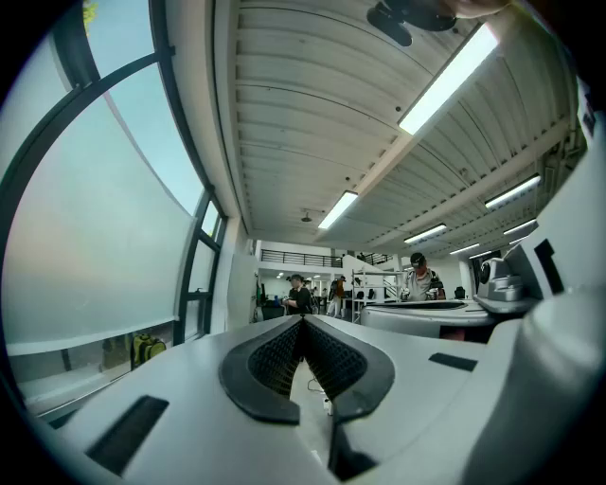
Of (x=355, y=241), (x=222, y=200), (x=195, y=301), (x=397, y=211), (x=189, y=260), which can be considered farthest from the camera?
(x=355, y=241)

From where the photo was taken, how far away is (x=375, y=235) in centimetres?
379.2

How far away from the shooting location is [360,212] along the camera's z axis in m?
2.811

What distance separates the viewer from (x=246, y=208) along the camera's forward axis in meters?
2.736

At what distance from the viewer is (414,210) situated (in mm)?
2479

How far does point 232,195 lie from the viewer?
6.585 feet

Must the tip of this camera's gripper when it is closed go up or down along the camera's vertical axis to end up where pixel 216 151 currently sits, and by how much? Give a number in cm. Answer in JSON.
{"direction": "up", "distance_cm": 108.8}

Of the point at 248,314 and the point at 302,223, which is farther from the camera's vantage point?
the point at 302,223

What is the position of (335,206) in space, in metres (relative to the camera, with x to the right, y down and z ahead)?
(0.516, -0.605, 2.046)

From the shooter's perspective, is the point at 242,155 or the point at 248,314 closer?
the point at 242,155

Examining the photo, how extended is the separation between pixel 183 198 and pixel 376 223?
11.853 feet

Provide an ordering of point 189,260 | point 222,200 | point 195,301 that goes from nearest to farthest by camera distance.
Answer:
point 189,260
point 195,301
point 222,200

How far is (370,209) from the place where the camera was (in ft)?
8.782

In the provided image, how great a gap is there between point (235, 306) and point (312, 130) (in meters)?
2.748

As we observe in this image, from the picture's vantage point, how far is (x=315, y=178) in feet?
6.589

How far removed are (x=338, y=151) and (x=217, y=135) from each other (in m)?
1.356

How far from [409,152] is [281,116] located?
157.4 cm

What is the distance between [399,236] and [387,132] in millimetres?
3036

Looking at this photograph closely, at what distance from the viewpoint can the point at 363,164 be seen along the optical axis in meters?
1.662

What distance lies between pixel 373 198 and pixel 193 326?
362.2 cm

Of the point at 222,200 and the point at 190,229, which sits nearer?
the point at 190,229

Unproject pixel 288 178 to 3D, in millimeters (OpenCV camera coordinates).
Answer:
(-190, -1035, 2041)

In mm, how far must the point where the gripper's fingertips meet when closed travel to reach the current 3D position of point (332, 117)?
1732

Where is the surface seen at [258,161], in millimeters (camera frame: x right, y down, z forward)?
(-581, -1161, 1736)

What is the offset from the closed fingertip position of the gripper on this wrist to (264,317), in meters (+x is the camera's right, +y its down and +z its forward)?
(-0.775, 1.456, 2.702)

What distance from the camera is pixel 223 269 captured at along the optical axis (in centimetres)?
232.3

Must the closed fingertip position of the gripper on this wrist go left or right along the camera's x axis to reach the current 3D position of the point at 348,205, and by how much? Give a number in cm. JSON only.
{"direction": "right", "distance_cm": 68.9}
